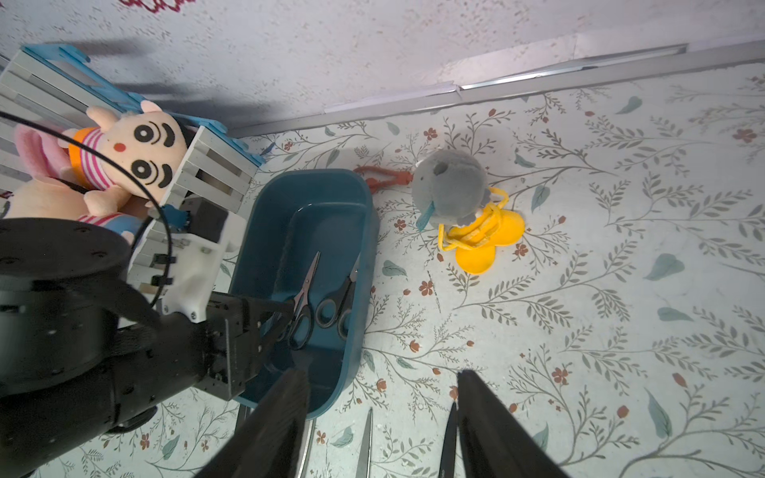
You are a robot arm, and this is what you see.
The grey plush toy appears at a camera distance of 0.257 m.
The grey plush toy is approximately 0.075 m in width.
